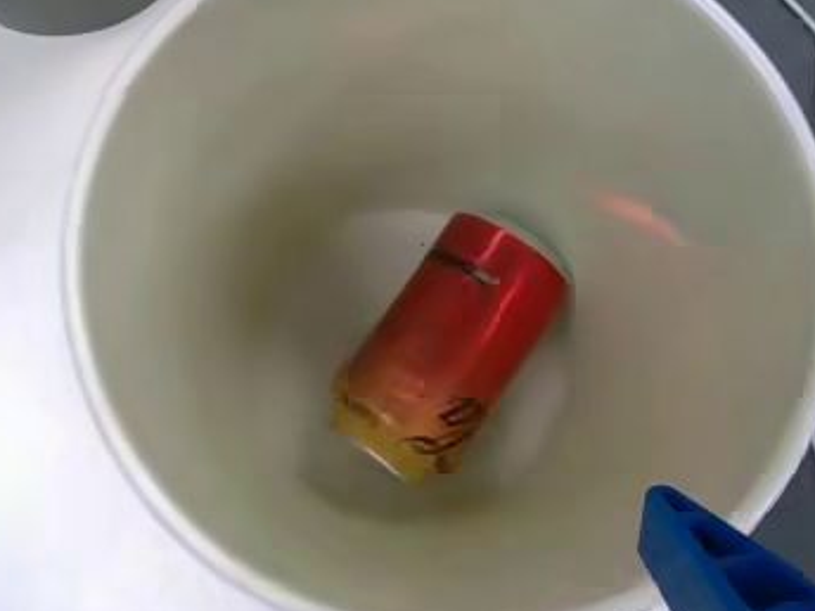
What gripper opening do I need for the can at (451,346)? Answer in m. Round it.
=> 0.06 metres.
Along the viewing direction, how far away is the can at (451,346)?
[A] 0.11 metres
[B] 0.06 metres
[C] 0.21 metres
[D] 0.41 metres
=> [D] 0.41 metres
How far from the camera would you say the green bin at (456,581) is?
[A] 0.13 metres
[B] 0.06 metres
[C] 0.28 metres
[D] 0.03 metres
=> [C] 0.28 metres
